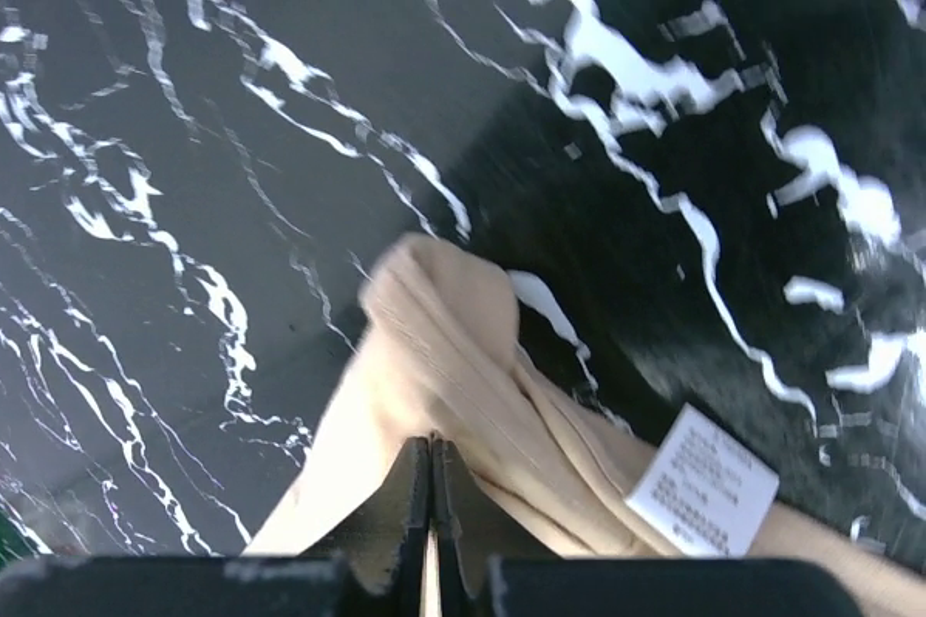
The forward distance from the fingertips along the gripper's axis to the tan cloth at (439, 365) is 0.7 inches.
The lateral move that lines the hand up with the tan cloth is 0.1 inches right.
